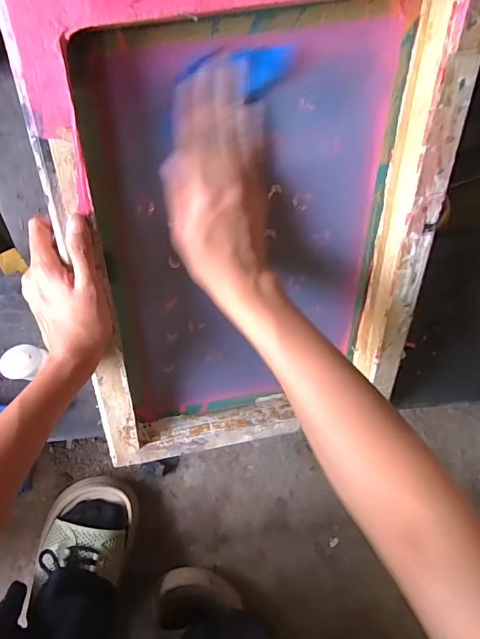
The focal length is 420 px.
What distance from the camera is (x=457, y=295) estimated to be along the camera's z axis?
582mm

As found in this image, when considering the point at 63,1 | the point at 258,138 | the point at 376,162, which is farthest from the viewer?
the point at 376,162

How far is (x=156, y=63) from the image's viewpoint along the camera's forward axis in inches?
11.60

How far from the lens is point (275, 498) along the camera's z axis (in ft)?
1.768

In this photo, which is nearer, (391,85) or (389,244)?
(391,85)

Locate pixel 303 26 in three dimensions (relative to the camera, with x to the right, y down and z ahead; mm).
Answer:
(37, -199, 321)

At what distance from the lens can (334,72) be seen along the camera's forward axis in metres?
0.345

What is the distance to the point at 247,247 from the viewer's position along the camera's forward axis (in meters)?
0.339

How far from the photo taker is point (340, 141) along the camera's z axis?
37.2cm

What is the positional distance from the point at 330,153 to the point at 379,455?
0.779 feet

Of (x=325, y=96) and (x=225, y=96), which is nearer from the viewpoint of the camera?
(x=225, y=96)

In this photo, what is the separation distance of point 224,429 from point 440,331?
1.013 ft

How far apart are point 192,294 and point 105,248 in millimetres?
91

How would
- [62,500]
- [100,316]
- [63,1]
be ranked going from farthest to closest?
[62,500]
[100,316]
[63,1]

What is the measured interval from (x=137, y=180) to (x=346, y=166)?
0.174 meters

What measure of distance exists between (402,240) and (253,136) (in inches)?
6.20

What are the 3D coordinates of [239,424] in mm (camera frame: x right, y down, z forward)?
(-7, 115, 454)

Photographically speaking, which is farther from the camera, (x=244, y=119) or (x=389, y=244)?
(x=389, y=244)

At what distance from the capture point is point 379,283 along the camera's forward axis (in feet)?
1.438

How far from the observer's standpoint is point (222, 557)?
1.683ft

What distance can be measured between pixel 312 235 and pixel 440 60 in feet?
0.467

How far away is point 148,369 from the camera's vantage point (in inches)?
16.28

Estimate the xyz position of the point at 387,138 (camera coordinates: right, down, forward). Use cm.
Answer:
(11.0, -14.2, 38.4)
